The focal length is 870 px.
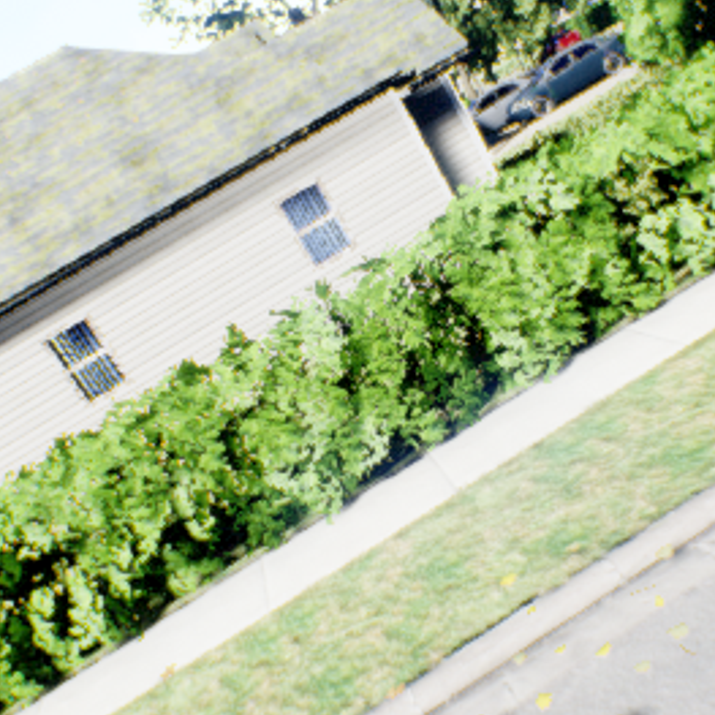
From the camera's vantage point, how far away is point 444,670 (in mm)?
4991

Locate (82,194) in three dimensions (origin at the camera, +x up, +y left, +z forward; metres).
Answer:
(3.19, 5.26, 17.05)

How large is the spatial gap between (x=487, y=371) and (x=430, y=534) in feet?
7.56

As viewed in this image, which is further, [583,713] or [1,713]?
[1,713]

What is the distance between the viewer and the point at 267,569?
25.3 ft

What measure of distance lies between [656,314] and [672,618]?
13.5ft

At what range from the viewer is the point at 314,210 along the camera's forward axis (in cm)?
1711

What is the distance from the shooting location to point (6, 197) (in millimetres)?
17733

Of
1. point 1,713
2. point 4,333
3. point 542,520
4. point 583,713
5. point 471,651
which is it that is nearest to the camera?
point 583,713

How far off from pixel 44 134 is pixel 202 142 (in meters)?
4.03

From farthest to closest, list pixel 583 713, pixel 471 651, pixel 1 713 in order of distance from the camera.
pixel 1 713
pixel 471 651
pixel 583 713

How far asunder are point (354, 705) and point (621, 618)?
1643mm

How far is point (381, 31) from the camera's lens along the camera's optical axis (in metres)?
17.7

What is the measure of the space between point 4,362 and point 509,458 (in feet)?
40.0

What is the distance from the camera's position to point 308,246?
17.2 meters

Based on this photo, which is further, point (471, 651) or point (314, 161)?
point (314, 161)

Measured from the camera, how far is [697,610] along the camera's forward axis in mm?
4445

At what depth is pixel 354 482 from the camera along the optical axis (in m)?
8.06

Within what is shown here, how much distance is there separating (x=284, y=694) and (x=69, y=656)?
124 inches

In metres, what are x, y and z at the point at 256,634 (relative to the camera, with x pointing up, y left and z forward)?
(-2.08, 0.74, 6.68)

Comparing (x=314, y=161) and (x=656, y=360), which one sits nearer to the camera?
(x=656, y=360)

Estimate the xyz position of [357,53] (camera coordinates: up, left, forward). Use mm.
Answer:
(6200, -43, 17497)

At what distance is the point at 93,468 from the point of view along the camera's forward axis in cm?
781
